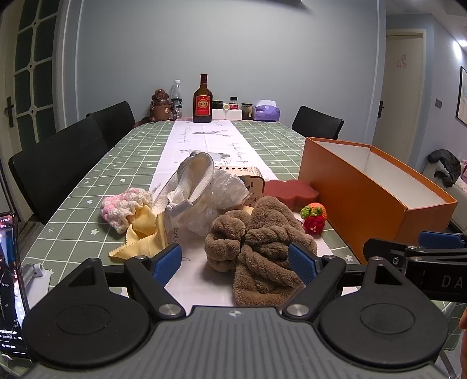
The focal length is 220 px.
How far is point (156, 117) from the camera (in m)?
1.056
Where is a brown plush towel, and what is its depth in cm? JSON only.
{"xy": [259, 242], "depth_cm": 23.5}
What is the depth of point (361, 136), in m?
1.472
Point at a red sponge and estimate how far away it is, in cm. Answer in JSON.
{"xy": [288, 189], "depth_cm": 40.3}
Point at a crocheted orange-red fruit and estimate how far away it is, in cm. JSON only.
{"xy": [314, 212], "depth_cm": 33.3}
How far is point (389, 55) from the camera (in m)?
1.918
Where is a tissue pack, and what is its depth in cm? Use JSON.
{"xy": [267, 109], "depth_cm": 117.7}
